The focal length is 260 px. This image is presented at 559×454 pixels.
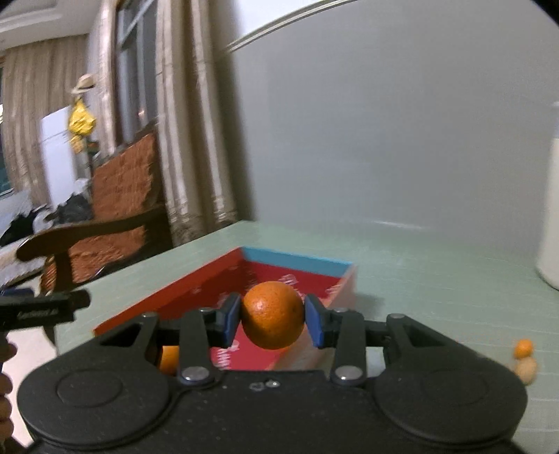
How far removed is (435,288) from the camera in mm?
309

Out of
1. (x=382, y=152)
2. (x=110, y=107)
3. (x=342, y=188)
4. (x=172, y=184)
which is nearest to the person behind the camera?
(x=382, y=152)

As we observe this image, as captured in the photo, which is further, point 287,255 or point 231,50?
point 231,50

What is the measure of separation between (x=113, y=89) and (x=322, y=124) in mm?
2025

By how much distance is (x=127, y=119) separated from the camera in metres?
1.75

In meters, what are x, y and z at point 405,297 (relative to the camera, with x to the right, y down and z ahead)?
(0.175, 0.078, 0.306)

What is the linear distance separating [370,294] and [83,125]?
273.2 centimetres

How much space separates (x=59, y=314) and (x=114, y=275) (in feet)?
1.23

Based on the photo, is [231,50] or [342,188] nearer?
[342,188]

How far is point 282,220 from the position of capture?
2.425ft

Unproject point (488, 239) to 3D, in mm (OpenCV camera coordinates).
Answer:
(412, 2, 369)

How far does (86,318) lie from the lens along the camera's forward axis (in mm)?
323

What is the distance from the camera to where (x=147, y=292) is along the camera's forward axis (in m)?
0.40

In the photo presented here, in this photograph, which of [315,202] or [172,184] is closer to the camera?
[315,202]

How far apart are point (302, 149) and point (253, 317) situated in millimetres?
568

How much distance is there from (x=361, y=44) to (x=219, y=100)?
0.51 m

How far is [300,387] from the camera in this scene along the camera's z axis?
5.6cm

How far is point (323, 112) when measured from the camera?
54.5cm

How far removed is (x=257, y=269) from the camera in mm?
380

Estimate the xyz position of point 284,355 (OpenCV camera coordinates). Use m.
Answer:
(0.008, 0.083, 0.171)

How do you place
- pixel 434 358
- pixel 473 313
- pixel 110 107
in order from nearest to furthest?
pixel 434 358 → pixel 473 313 → pixel 110 107

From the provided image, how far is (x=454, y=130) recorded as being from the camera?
1.189 feet

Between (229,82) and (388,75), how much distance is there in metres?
0.51
